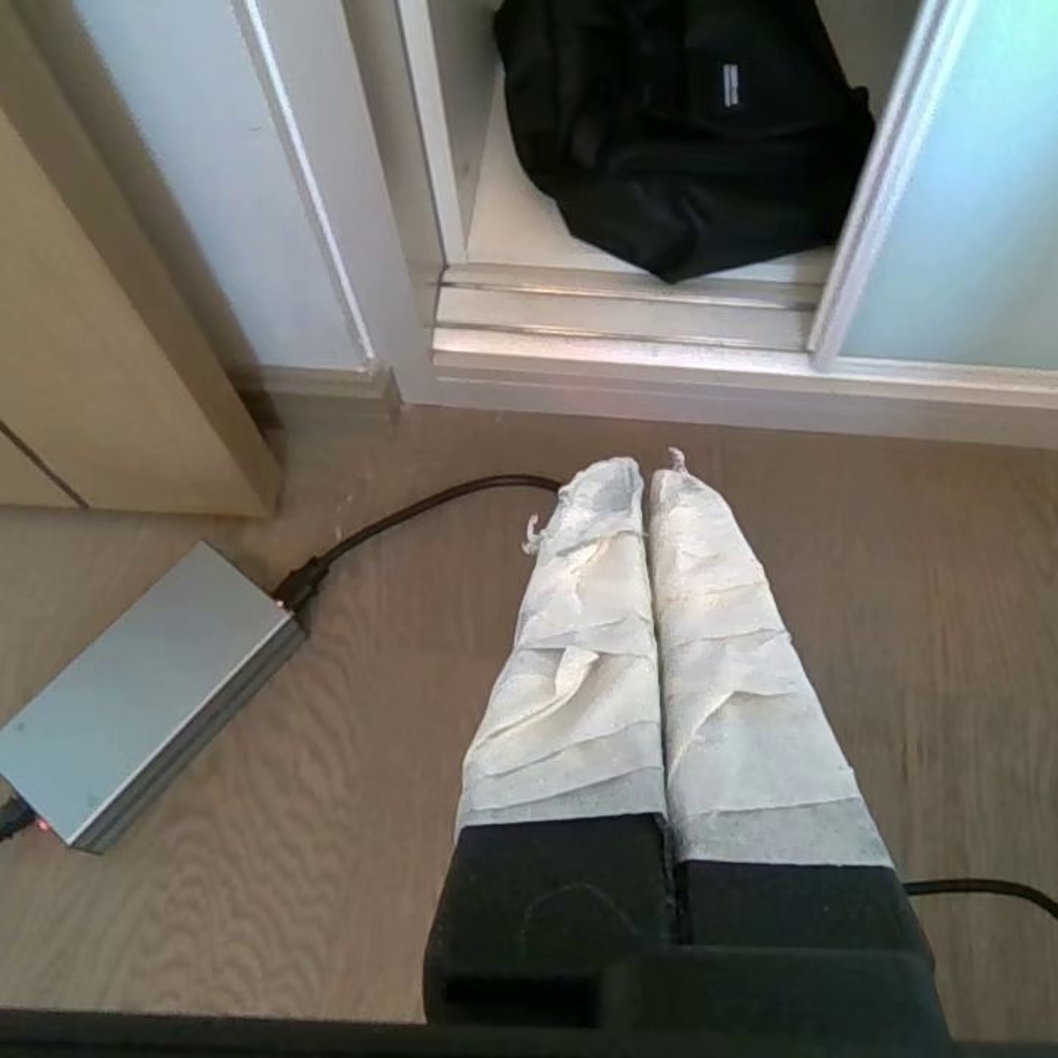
(1) Horizontally, relative to the black bag at 688,115, is the grey box at 93,747 left or right in the picture? Return JSON.
Solution: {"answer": "left"}
(2) Is the measured width of the grey box at 93,747 above 8 in? Return JSON.
Solution: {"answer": false}
(3) Considering only the vertical axis of the image, is the black bag at 688,115 down or up from the grey box at 93,747? Return JSON.
Solution: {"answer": "up"}
